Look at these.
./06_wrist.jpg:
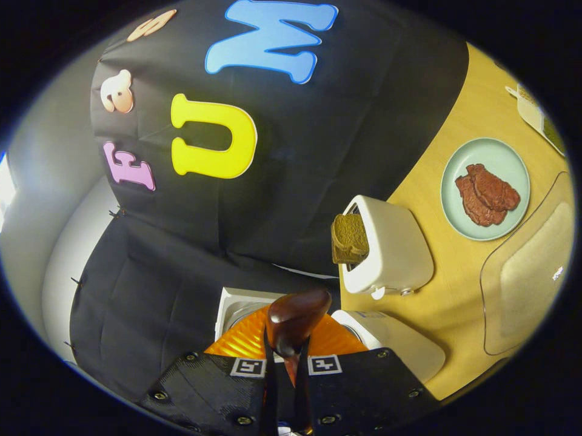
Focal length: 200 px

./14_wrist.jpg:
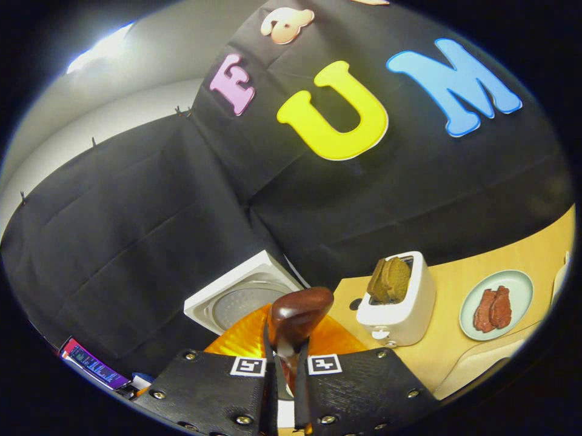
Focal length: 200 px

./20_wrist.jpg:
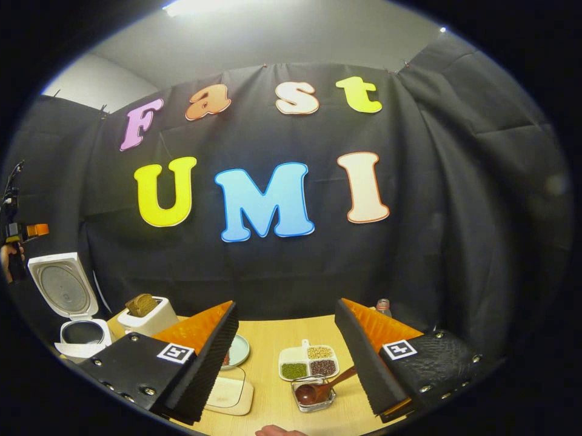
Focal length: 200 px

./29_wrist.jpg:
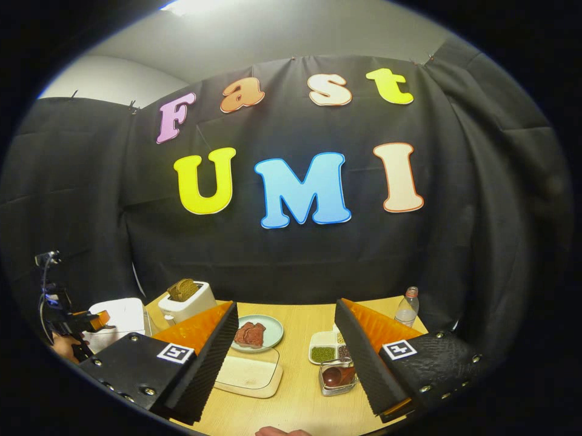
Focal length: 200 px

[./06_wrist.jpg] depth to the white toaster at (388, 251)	0.350 meters
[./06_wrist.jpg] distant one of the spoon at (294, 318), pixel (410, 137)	pixel (410, 137)
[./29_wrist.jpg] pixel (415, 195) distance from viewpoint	0.655 meters
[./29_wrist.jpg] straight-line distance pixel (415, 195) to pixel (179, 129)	1.153 meters
